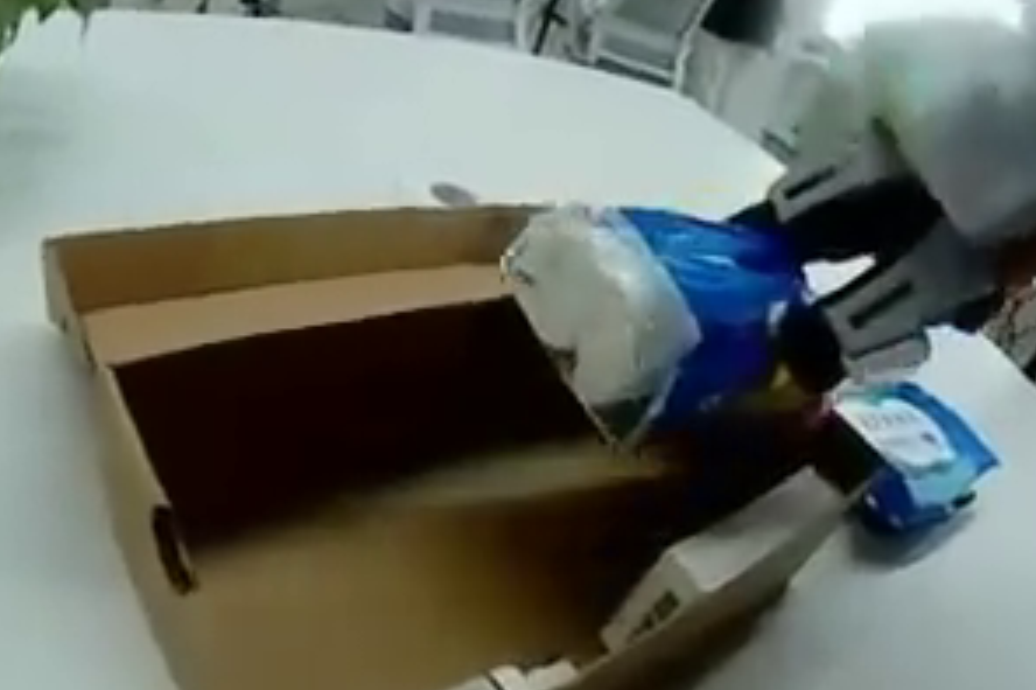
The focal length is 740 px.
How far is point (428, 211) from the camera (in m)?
0.456
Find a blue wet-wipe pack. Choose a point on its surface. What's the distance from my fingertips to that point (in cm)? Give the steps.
Where the fingertips would meet: pixel (435, 668), depth: about 12.4 cm
Blue wet-wipe pack: pixel (652, 302), depth: about 22.6 cm
Ahead = object depth - fingertip depth = 22.6 - 12.4 = 10.2 cm
Right of the fingertips: about 6.6 cm
Down from the fingertips: about -7.6 cm
Distance = sqrt(ahead^2 + right^2 + down^2) = sqrt(10.2^2 + 6.6^2 + (-7.6)^2) = 14.3 cm
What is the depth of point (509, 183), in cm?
64.9
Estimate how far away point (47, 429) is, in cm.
30.2
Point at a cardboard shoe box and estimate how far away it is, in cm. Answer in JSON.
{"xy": [365, 495], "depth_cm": 32.1}
